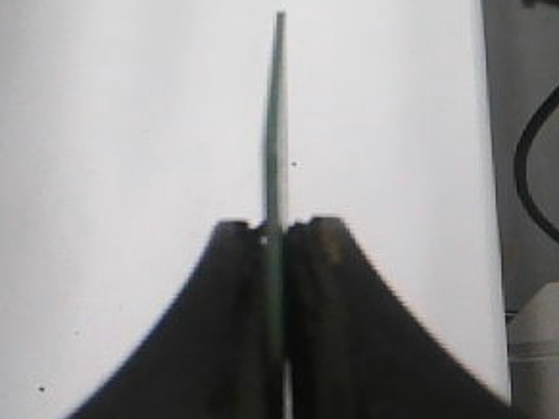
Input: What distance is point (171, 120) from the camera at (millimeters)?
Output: 368 mm
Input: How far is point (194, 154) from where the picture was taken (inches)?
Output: 14.4 in
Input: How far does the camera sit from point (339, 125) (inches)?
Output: 14.9 in
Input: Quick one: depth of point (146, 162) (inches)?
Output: 14.2 in
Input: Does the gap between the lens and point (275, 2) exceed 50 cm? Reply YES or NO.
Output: NO
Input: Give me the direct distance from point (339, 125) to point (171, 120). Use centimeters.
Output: 6.7 cm
